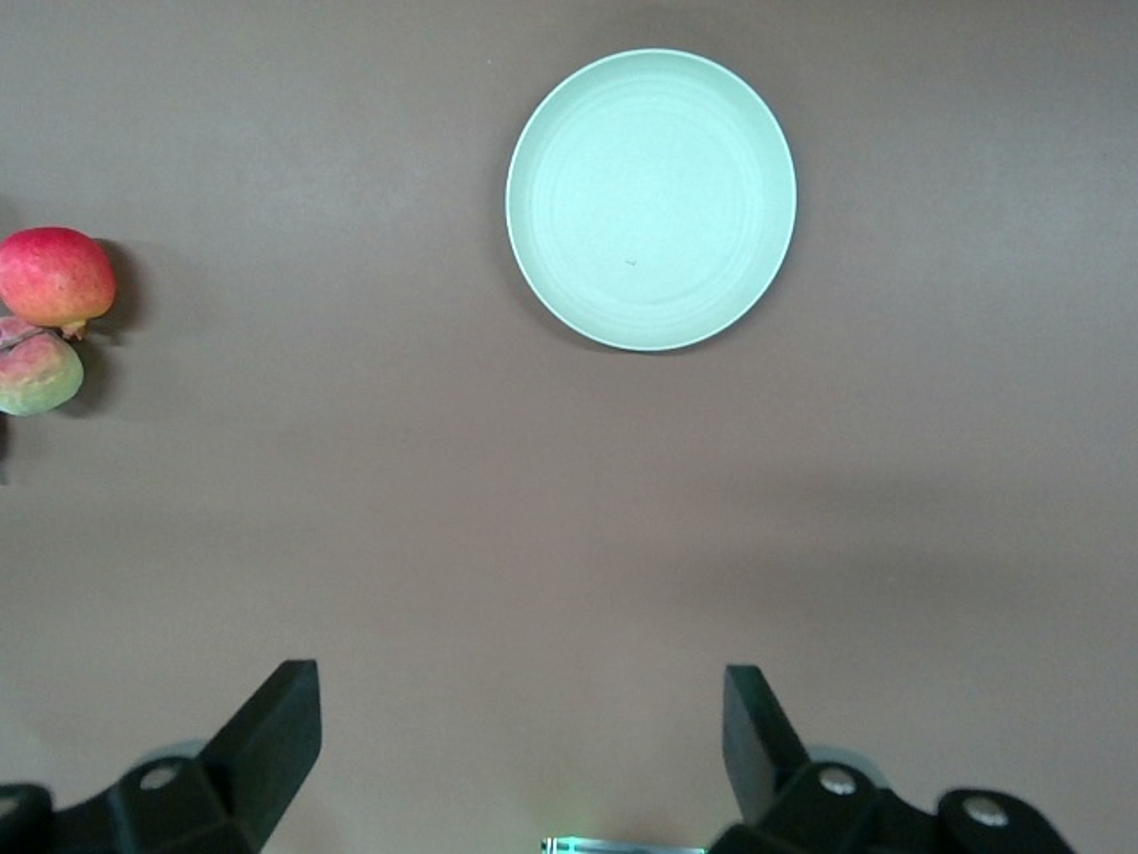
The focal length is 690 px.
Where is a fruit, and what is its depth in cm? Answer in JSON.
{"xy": [57, 276], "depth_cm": 51.4}
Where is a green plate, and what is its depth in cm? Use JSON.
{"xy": [649, 187], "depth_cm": 54.9}
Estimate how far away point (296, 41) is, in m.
0.538
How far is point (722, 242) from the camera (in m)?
0.554
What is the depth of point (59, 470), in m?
0.614
